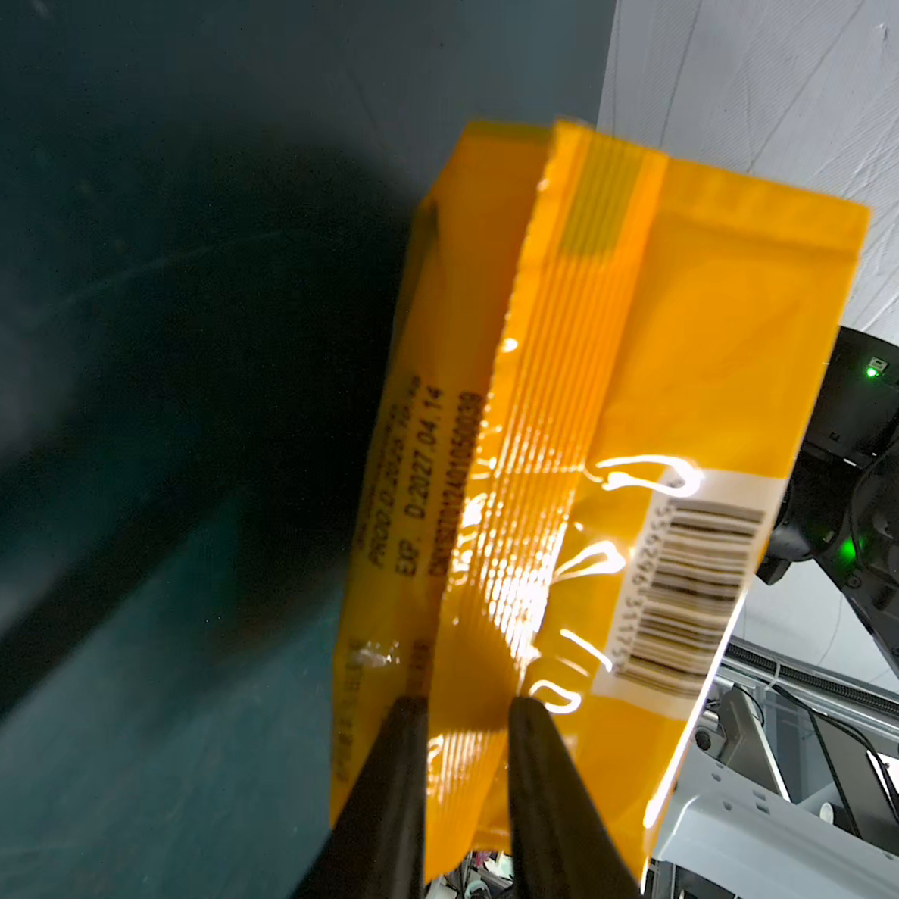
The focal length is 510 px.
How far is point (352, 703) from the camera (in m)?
0.089
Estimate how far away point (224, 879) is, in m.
0.137
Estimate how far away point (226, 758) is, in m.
0.122
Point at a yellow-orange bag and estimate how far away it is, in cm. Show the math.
Position in the image: (628, 288)
Edge pixels: (459, 861), (660, 154)
Span in the image = √((660 − 459)² + (861 − 154)²) = 735 px
Physical span ≈ 11.5 cm
Depth = focal length × physical span ÷ span in the image = 510 × 11.5 ÷ 735 = 8.0 cm
